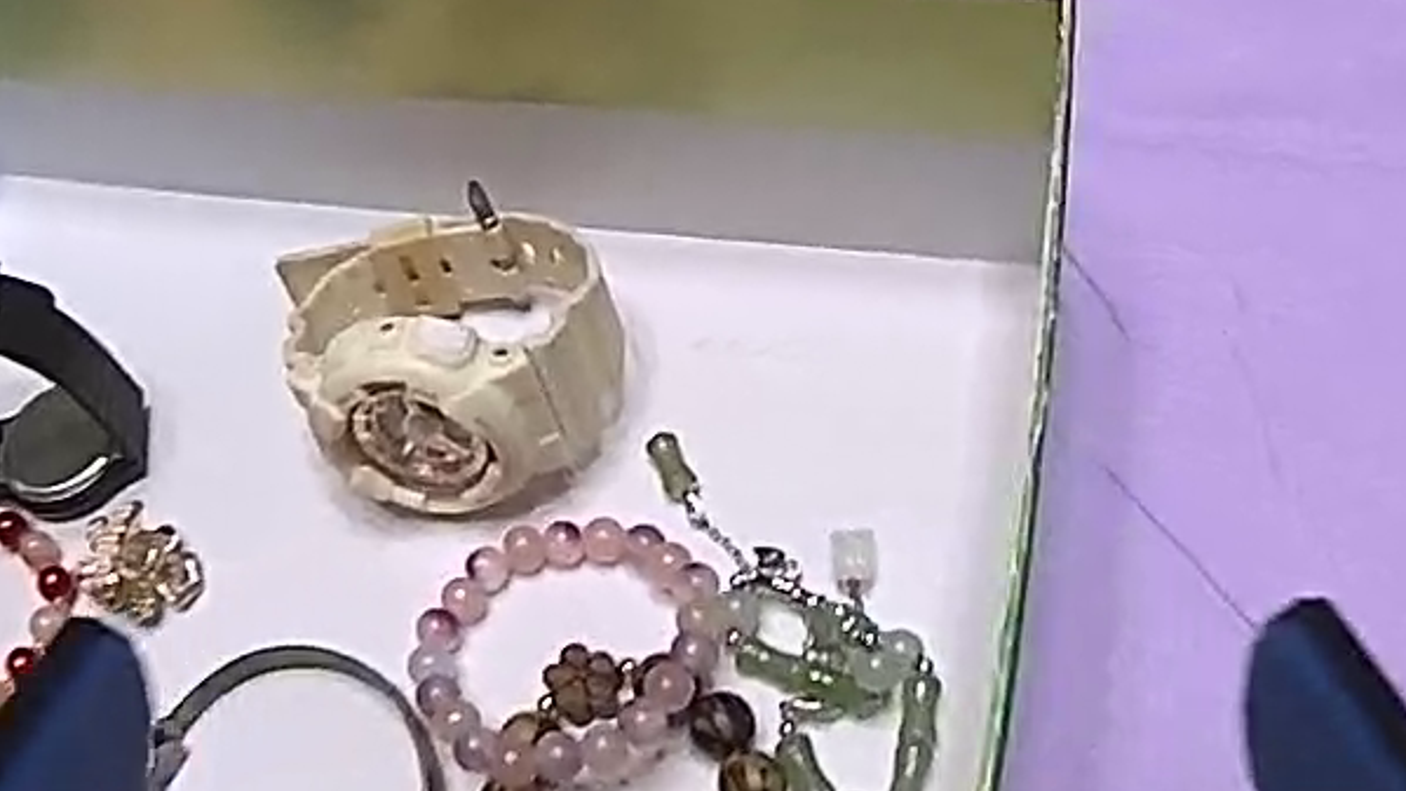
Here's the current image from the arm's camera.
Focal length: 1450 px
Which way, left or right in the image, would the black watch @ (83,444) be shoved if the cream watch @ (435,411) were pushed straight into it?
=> left
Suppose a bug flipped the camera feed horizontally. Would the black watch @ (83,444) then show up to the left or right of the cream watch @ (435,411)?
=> right
